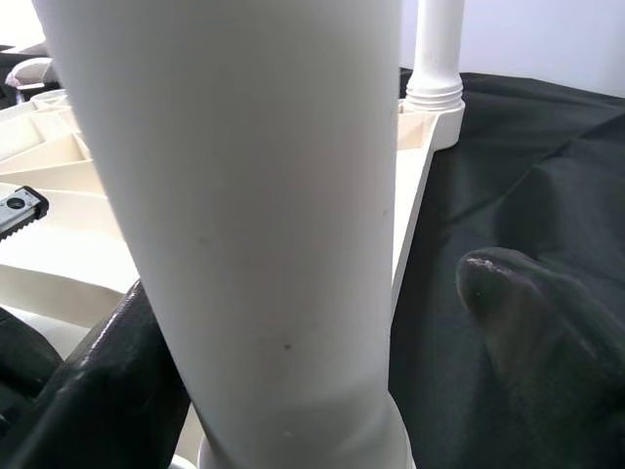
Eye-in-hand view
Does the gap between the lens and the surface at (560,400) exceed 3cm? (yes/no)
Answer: yes
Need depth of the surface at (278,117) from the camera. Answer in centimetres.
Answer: 4.3cm
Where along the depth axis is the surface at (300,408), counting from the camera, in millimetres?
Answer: 59mm
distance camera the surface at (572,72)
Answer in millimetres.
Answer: 468mm
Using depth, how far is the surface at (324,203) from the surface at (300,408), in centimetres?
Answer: 3.2cm
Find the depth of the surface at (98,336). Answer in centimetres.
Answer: 6.2cm
